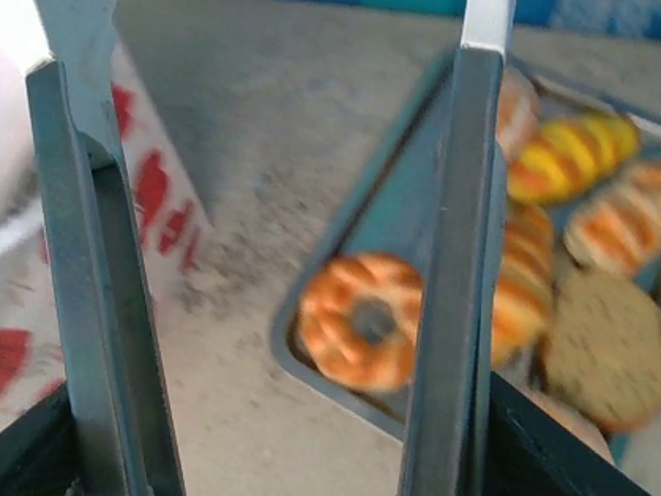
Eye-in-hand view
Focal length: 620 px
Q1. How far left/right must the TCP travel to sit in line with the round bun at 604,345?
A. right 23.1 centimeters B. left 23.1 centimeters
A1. A

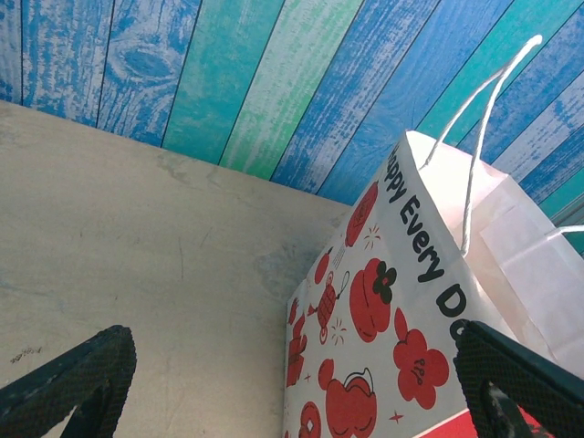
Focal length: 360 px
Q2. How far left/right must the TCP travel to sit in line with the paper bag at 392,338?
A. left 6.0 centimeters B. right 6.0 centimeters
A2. B

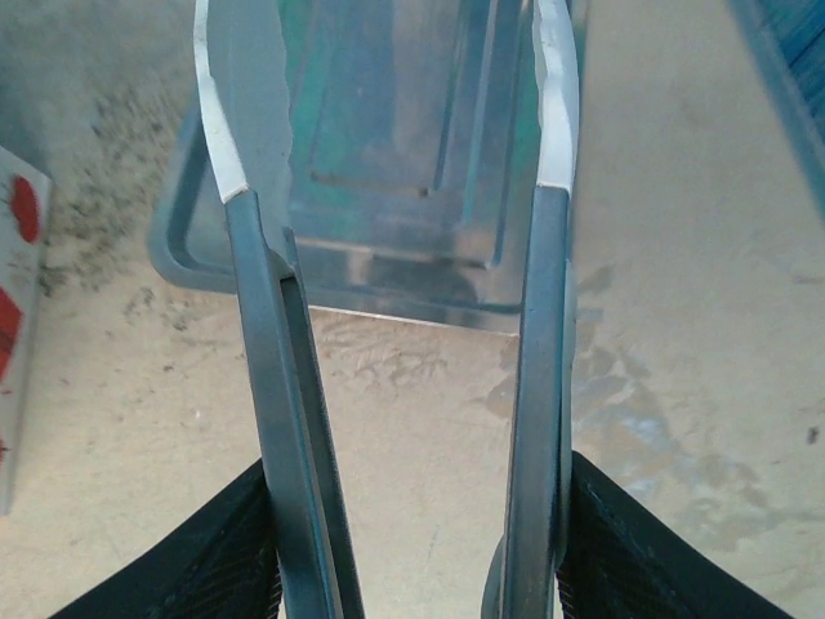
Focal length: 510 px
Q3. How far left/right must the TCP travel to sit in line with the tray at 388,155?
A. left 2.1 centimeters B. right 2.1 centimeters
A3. A

